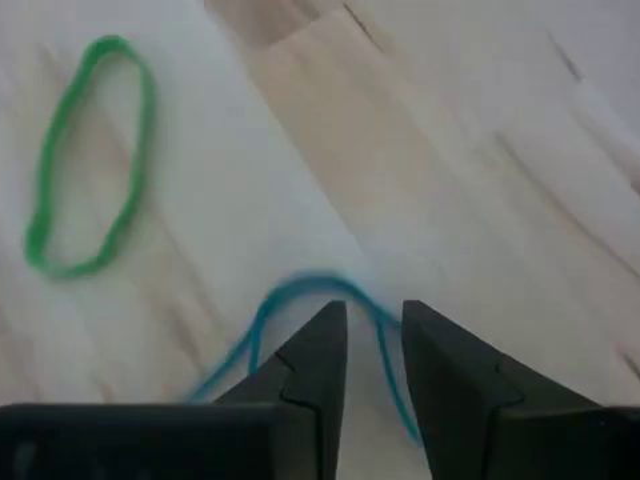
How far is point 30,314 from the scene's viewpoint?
124mm

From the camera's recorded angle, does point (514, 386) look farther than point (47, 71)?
No

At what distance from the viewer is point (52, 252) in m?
0.128

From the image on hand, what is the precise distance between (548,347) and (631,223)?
4.3 cm

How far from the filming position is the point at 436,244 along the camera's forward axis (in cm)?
12.1

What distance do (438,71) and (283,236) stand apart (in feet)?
0.228

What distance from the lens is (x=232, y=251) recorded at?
0.124m

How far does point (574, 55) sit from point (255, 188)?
106 mm

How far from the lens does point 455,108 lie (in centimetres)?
12.9

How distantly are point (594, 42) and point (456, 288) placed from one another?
9.0cm

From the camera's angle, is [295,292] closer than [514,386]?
No

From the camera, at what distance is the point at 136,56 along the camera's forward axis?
0.139m

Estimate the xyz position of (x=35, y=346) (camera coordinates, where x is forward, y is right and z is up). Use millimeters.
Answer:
(122, -80, -30)

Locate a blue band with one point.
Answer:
(304, 288)

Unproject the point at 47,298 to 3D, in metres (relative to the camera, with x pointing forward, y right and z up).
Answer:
(0.125, -0.078, -0.017)

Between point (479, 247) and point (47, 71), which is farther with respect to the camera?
point (47, 71)

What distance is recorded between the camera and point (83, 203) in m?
0.130

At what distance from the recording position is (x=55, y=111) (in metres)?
0.137
